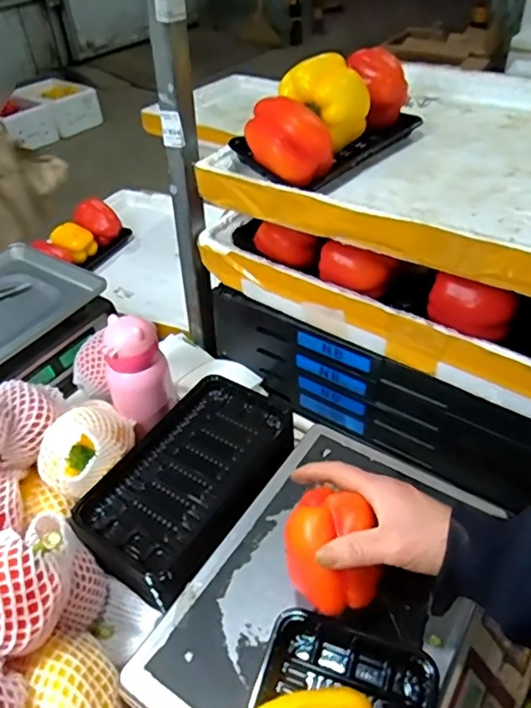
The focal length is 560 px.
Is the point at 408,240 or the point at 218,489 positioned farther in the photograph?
the point at 218,489

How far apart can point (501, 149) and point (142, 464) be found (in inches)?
22.19

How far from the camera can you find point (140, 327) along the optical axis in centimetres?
65.5

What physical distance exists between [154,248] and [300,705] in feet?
3.408

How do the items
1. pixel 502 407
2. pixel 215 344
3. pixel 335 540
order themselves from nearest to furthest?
pixel 335 540 → pixel 502 407 → pixel 215 344

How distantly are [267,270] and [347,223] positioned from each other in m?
0.142

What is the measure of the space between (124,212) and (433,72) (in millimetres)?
782

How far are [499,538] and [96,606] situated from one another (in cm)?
41.5

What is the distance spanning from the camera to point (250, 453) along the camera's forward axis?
63.7 centimetres

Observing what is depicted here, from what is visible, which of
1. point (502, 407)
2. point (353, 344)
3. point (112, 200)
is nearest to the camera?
point (502, 407)

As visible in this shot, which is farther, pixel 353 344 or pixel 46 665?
pixel 353 344

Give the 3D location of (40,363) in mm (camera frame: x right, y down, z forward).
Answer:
(-321, 13, 799)

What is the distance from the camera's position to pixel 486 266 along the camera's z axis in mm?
487

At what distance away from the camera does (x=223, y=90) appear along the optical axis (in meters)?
1.531

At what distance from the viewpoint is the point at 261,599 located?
50.5cm

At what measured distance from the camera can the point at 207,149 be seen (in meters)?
1.208

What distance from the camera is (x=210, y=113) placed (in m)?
1.374

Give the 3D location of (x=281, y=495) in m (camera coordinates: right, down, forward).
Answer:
(0.016, 0.147, 0.581)

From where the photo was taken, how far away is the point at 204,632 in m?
0.484

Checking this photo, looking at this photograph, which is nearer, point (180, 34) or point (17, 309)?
point (180, 34)

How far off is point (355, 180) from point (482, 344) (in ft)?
0.781

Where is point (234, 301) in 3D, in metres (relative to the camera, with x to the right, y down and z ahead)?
(-0.040, -0.069, 0.730)

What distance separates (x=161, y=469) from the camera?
24.78 inches
